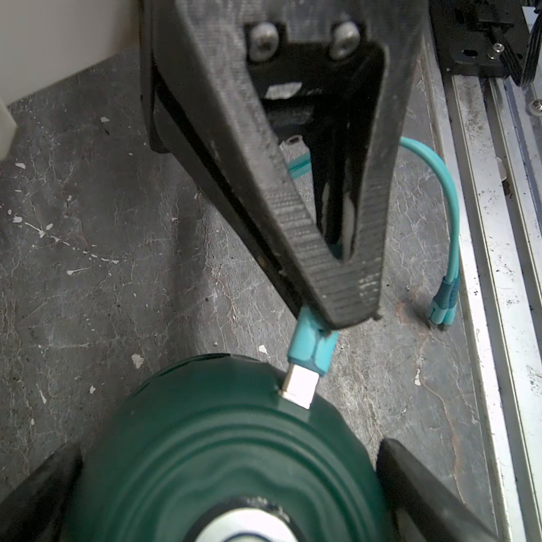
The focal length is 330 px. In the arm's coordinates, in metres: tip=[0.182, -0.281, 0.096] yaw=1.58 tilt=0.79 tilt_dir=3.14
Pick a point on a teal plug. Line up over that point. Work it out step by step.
Teal plug: pixel (312, 350)
Going straight down, the gripper lands at: (229, 465)
Error right in the image ~ 0.019 m
Error up in the image ~ 0.028 m
Image right, in the arm's axes = (cos(yaw), sin(yaw)) = (cos(1.58), sin(1.58)) = (-0.009, 1.000)
Image up, in the arm's axes = (-sin(yaw), cos(yaw)) = (-1.000, -0.009)
Move = error right * image right + error up * image up = 0.019 * (-0.009, 1.000) + 0.028 * (-1.000, -0.009) = (-0.028, 0.019) m
New position = tip + move = (0.182, -0.281) + (-0.028, 0.019) = (0.154, -0.262) m
Distance to move = sqrt((-0.028)**2 + 0.019**2) = 0.034 m
Lined up to begin with (within 0.02 m)? 0.034 >= 0.02, so no
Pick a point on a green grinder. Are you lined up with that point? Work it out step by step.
Green grinder: pixel (168, 482)
Going straight down, the gripper lands at: (229, 465)
Error right in the image ~ -0.013 m
Error up in the image ~ 0.003 m
Image right, in the arm's axes = (cos(yaw), sin(yaw)) = (cos(1.58), sin(1.58)) = (-0.009, 1.000)
Image up, in the arm's axes = (-sin(yaw), cos(yaw)) = (-1.000, -0.009)
Move = error right * image right + error up * image up = -0.013 * (-0.009, 1.000) + 0.003 * (-1.000, -0.009) = (-0.003, -0.013) m
New position = tip + move = (0.182, -0.281) + (-0.003, -0.013) = (0.179, -0.294) m
Distance to move = sqrt((-0.003)**2 + (-0.013)**2) = 0.013 m
Lined up (within 0.02 m)? 0.013 < 0.02, so yes
